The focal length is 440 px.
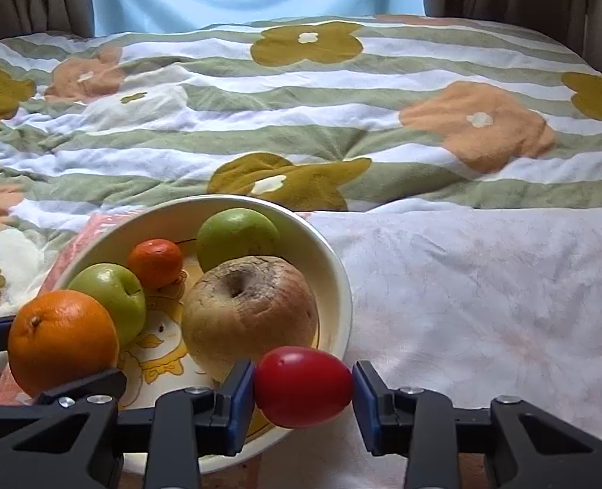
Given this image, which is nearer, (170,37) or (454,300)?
(454,300)

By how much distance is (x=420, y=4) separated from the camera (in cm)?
138.0

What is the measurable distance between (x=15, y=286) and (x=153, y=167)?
31.9cm

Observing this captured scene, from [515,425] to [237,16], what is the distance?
1.580m

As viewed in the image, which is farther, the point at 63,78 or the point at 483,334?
the point at 63,78

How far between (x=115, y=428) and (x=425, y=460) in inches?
2.55

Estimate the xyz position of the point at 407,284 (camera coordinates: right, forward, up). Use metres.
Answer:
(0.073, 0.300, -0.027)

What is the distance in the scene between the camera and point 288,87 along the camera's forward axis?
877 mm

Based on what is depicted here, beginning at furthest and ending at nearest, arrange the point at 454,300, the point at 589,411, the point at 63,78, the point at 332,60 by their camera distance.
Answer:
the point at 63,78 > the point at 332,60 > the point at 454,300 > the point at 589,411

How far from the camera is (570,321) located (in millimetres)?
265

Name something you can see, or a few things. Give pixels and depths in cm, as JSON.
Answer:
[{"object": "apple", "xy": [250, 310], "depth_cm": 21.3}, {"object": "red tomato", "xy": [303, 387], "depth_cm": 13.0}, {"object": "orange", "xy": [62, 340], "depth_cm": 18.1}, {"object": "white cloth", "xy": [532, 287], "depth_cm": 28.7}]

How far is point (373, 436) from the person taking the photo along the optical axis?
0.322 ft

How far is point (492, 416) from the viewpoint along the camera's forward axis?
8.7 cm

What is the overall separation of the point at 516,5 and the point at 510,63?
18.62 inches

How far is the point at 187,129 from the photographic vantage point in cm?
82.8

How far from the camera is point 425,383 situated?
24.9cm

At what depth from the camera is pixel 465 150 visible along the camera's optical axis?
69.3cm

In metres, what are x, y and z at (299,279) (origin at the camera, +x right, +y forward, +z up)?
(-0.001, 0.233, -0.018)
